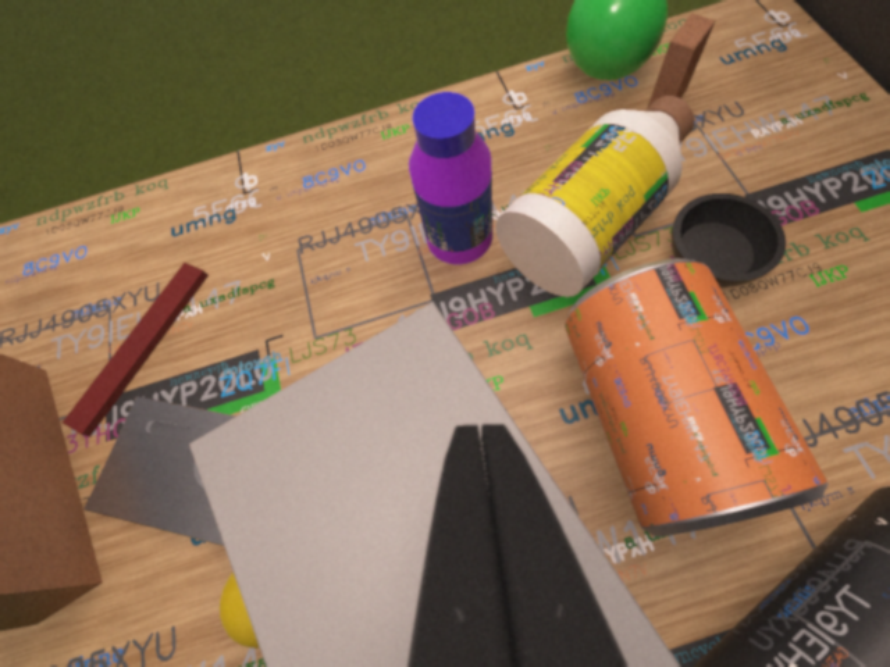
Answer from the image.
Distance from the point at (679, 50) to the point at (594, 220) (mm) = 148
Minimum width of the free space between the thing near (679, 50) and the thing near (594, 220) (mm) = 33
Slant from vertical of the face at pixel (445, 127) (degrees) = 90
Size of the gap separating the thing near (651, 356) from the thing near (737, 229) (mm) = 22
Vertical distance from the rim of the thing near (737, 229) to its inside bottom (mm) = 17
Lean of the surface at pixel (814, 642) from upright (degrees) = 43
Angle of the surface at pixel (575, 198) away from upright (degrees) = 84
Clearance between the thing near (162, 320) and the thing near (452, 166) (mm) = 152
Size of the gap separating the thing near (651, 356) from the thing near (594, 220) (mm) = 15
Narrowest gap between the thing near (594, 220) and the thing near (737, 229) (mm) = 11
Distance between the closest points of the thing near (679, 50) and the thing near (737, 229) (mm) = 85
